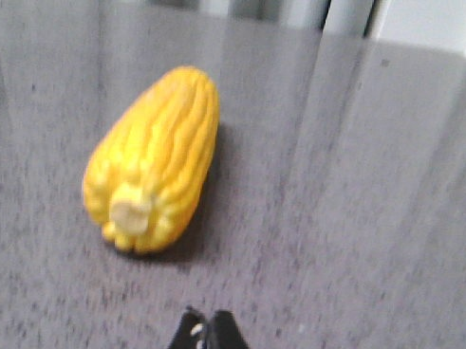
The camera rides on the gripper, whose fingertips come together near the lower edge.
Prompt: Approach-axis distance from fingertips to the bright yellow corn cob near (146, 170), please.
Response: around 83 mm

Prompt: Is the gripper lined up with the bright yellow corn cob near (146, 170) to within 20 mm? (yes/no)
Response: no

